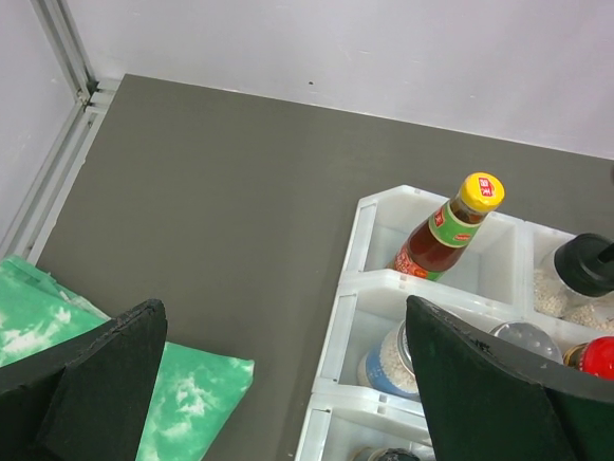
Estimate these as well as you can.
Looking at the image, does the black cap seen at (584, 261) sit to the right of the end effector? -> yep
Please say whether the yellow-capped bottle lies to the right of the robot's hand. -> yep
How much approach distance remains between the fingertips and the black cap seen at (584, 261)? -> about 6.9 inches
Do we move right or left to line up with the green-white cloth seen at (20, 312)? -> left
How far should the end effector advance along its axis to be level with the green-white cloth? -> about 5.0 inches
